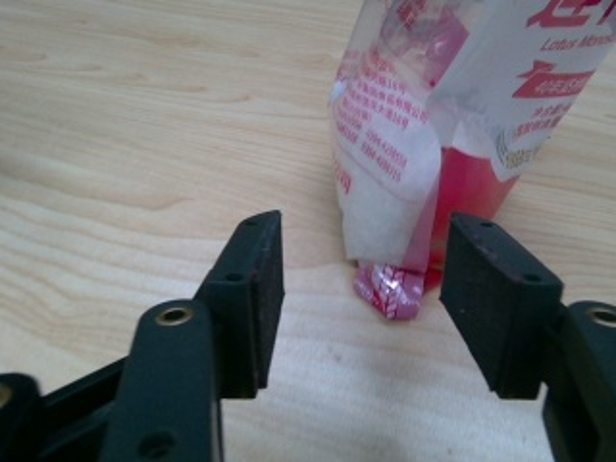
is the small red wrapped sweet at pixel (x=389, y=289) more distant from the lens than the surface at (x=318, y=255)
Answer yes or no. no
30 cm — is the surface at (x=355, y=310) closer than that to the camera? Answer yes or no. yes
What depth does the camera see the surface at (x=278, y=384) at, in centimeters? The depth is 14.3 cm.
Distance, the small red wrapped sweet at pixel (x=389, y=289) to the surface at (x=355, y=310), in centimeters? 1.6 cm or so.
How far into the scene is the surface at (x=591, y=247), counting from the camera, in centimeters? It's about 18.0 cm away.
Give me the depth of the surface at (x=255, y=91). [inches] Around 10.9 in.
